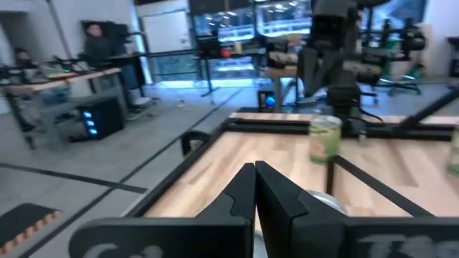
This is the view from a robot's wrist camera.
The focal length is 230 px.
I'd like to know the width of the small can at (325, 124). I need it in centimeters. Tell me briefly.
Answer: A grasp on the small can at (325, 124) requires a jaw opening of about 6.7 centimetres.
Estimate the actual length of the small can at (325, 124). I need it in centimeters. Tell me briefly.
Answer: The longest visible dimension of the small can at (325, 124) is 11.1 centimetres.
